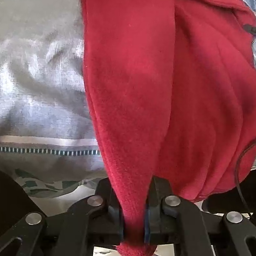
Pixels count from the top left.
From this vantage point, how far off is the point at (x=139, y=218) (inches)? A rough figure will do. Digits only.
3

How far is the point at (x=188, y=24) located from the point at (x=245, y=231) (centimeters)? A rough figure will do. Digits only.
23

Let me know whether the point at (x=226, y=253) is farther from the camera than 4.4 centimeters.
Yes.

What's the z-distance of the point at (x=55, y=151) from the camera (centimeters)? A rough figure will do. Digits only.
15

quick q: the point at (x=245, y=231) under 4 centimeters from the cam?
No.

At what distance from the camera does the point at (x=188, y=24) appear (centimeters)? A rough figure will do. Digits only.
21

